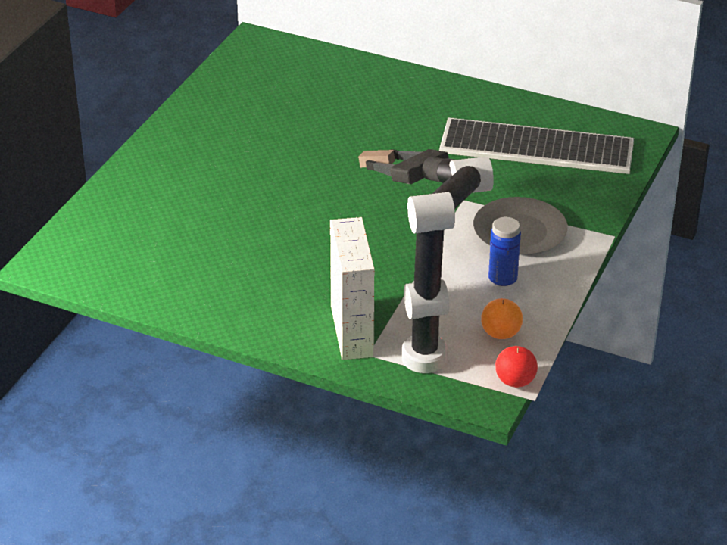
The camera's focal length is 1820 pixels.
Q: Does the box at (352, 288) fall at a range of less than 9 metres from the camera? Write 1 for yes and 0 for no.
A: 1
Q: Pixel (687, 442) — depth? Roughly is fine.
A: 4.5 metres
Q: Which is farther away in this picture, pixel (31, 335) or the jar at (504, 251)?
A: pixel (31, 335)
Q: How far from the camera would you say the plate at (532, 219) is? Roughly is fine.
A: 4.0 metres
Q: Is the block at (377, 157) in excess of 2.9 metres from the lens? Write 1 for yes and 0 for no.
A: 1
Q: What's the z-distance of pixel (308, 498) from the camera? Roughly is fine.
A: 4.3 metres
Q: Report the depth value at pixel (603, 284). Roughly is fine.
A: 4.6 metres
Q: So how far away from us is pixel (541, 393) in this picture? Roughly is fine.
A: 4.6 metres
